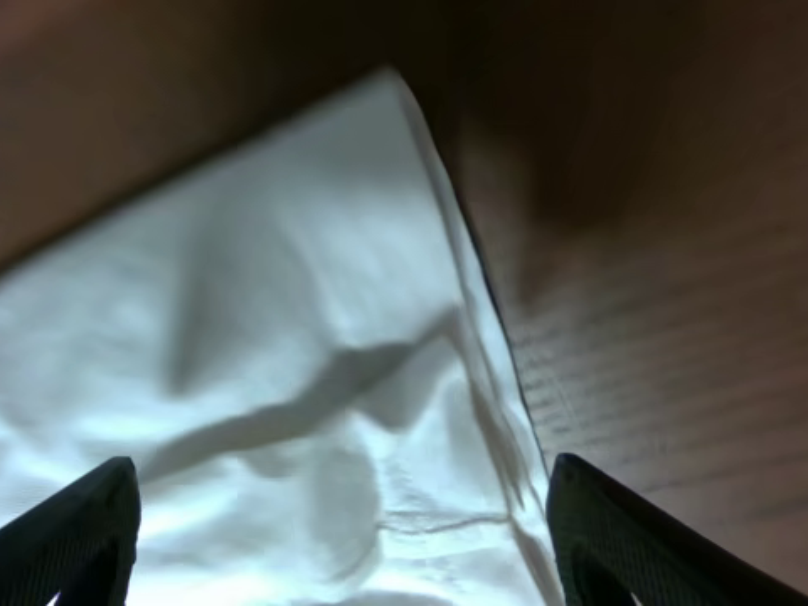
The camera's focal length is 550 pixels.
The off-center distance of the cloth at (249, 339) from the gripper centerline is 2.1 cm to the left.
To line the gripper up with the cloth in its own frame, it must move 0.9 cm up.
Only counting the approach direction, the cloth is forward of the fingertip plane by 4.1 cm.
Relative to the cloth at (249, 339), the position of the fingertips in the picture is lower.
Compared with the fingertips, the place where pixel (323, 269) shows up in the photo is higher.
